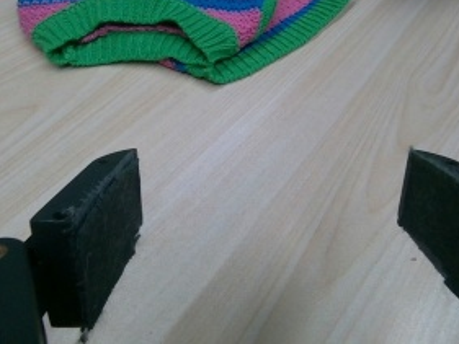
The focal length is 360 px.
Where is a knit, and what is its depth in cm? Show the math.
Position in the image: (208, 13)
Endpoints: (20, 17), (332, 17)
Size in the image = 332 - 20 = 312 px
True size: about 19.8 cm
Depth = focal length * true size / size in the image = 360 * 19.8 / 312 = 22.8 cm
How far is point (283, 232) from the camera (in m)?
0.152
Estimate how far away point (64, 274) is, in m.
0.065
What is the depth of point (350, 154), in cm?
17.8
